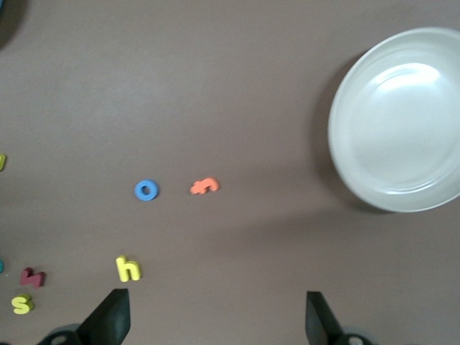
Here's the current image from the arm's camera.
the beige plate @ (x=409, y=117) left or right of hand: right
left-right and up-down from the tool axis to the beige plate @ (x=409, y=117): 0.210 metres to the right, 0.120 metres up
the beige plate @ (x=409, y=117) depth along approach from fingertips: 0.198 metres
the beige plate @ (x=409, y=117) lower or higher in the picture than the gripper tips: higher
